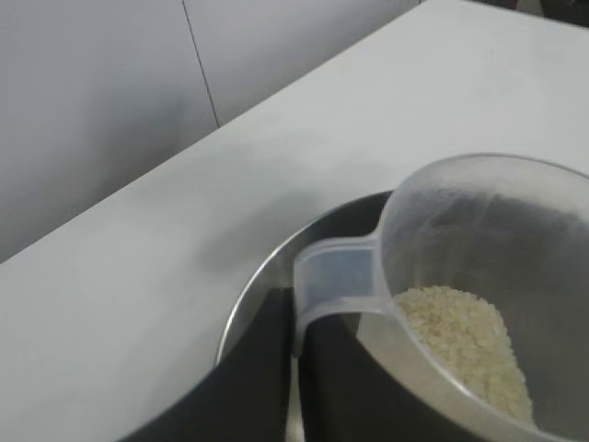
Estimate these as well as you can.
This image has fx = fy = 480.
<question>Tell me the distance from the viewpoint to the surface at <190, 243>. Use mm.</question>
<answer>389 mm or so.</answer>
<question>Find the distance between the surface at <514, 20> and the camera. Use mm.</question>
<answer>It's roughly 532 mm from the lens.</answer>
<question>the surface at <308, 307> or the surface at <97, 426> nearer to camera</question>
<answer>The surface at <308, 307>, it seems.</answer>
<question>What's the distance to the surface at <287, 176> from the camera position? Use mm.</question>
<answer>Roughly 418 mm.</answer>
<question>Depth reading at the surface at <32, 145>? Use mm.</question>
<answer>That's 422 mm.</answer>
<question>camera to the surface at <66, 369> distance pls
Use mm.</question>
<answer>Roughly 327 mm.</answer>
